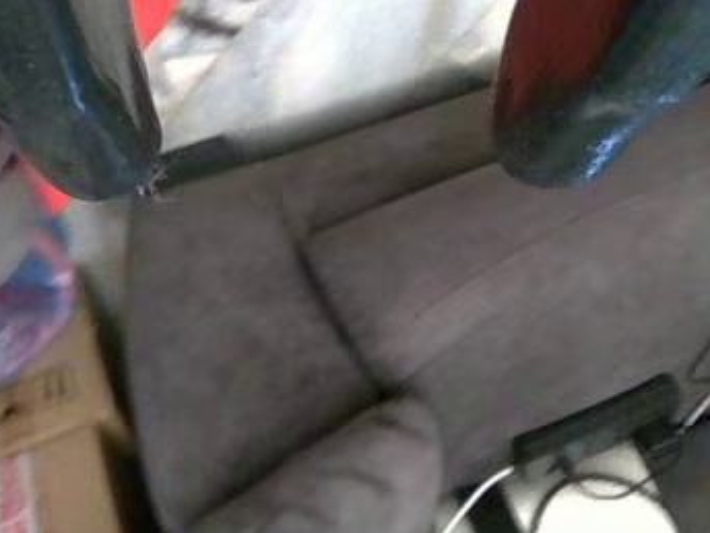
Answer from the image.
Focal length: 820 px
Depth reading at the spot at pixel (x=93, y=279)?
roughly 116.2 centimeters
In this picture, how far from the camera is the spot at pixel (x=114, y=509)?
roughly 93.9 centimeters
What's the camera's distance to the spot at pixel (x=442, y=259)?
roughly 87.4 centimeters
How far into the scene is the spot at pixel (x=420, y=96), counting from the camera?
roughly 116.4 centimeters
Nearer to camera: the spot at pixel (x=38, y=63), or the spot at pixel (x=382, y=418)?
the spot at pixel (x=38, y=63)
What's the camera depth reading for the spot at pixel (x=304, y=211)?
roughly 95.1 centimeters
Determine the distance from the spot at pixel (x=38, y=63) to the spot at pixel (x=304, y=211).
roughly 88.9 centimeters
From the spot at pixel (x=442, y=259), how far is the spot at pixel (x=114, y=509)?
roughly 46.9 centimeters
